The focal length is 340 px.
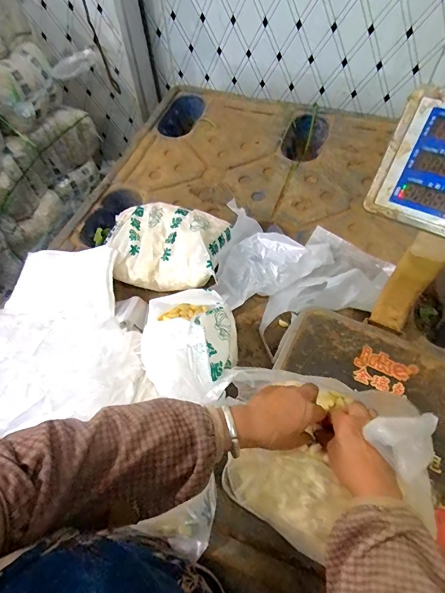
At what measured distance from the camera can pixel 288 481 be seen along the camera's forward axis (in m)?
0.382

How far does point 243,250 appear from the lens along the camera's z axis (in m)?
0.724

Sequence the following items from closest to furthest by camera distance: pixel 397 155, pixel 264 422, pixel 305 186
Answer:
pixel 264 422, pixel 397 155, pixel 305 186

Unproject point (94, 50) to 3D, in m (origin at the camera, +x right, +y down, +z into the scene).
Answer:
(-0.443, -0.853, 1.164)

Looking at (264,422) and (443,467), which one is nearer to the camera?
(264,422)

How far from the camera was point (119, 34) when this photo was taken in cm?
116.7

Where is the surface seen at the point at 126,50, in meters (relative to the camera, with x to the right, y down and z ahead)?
(-0.349, -0.896, 1.220)

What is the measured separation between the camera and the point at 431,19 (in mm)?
981

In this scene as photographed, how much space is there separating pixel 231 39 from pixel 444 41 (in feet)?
2.205

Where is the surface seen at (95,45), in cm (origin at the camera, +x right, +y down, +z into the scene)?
(-43.8, -86.6, 115.8)

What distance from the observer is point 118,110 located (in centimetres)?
142.5

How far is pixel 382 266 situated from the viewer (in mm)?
730

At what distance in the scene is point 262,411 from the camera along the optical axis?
37.2 centimetres

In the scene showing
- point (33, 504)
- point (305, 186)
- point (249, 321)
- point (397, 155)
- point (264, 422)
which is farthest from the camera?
point (305, 186)

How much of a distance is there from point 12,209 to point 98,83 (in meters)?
0.629

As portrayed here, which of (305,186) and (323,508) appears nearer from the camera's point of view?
(323,508)

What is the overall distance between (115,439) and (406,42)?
1.353 meters

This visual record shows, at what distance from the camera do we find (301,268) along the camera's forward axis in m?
0.691

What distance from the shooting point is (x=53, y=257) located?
2.526ft

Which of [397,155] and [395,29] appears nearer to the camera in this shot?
[397,155]

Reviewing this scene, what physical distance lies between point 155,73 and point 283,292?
1.141 meters

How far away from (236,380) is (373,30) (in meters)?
1.226

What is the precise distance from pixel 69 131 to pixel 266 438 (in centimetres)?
125.3
